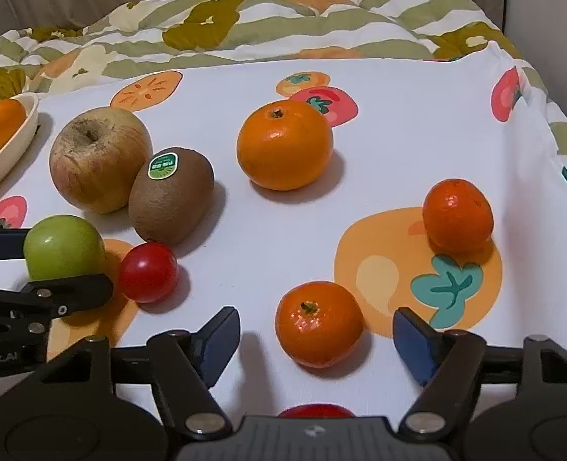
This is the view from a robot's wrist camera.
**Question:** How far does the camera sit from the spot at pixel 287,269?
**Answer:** Looks like 19.7 centimetres.

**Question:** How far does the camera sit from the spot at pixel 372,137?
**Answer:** Looks like 25.5 centimetres.

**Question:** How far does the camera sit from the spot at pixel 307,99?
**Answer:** Looks like 29.7 centimetres.

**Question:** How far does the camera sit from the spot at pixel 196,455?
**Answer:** Looks like 5.0 centimetres.

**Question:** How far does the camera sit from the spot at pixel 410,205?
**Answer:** Looks like 21.1 centimetres.

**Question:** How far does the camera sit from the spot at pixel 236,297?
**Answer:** Looks like 19.0 centimetres.

